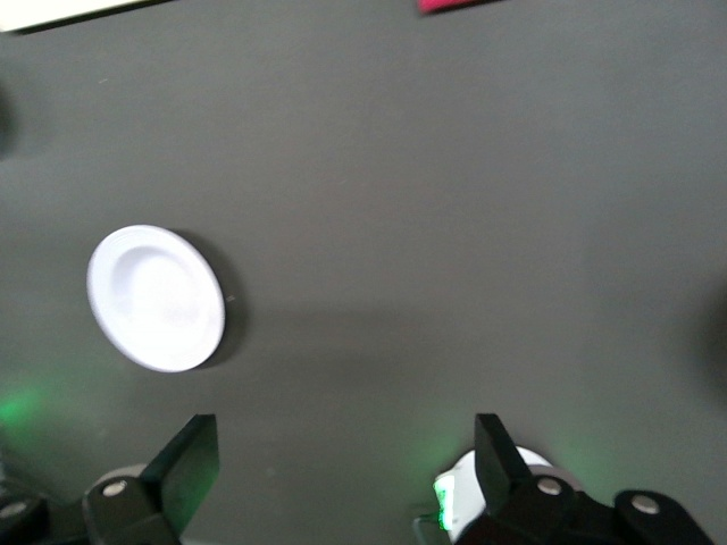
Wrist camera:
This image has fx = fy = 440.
Of the surface at (x=531, y=107) and the surface at (x=227, y=275), which is a longer way from the camera?
=> Looks like the surface at (x=227, y=275).
Next: the surface at (x=687, y=167) or the surface at (x=163, y=375), which is closer to the camera?
=> The surface at (x=687, y=167) is in front.
Please tell me the depth of the surface at (x=481, y=189) as seen from the camera. In metres, please.
=> Around 0.497 meters.
Depth of the surface at (x=673, y=173) from the viewer (metres)?
=> About 0.444 meters from the camera.
